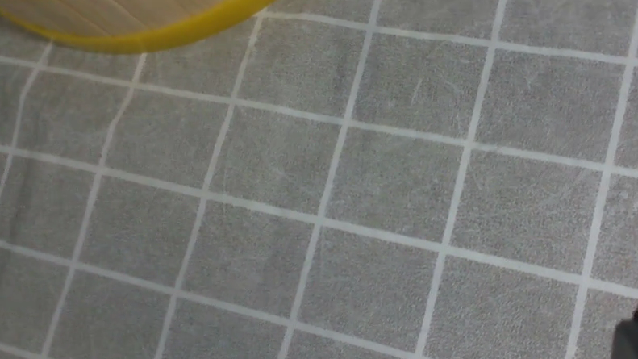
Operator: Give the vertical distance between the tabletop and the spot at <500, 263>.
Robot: Roughly 0.0 centimetres
